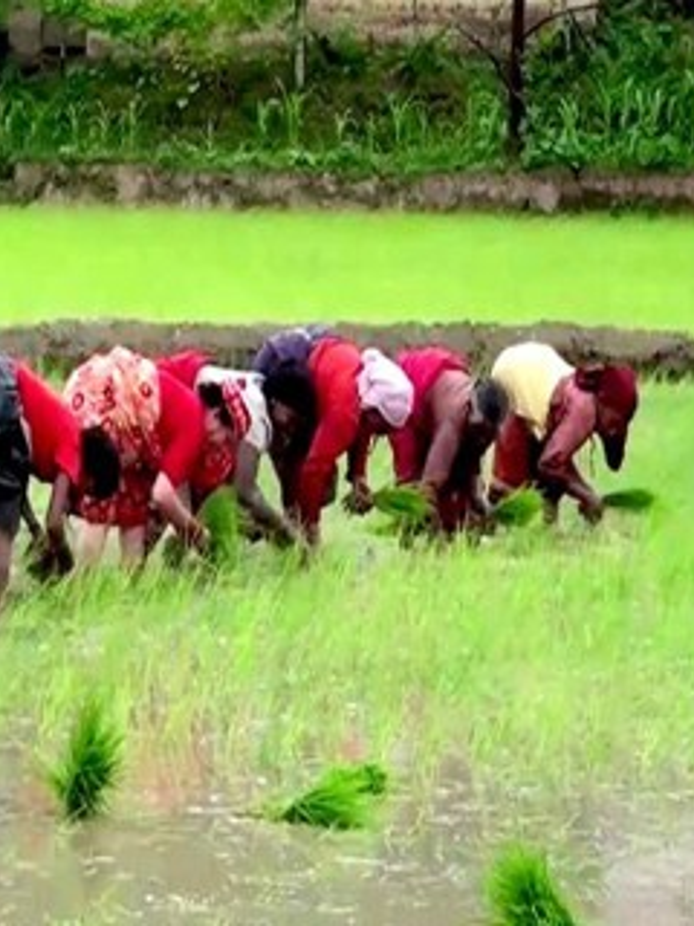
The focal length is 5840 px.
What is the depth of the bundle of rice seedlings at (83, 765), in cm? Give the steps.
Endpoints: (110, 704), (70, 818)
Real size ≈ 22.8 cm
Apparent size = √((110 - 70)² + (818 - 704)²) = 121 px
Depth = focal length · real size / apparent size = 5840 · 22.8 / 121 = 1100.4 cm
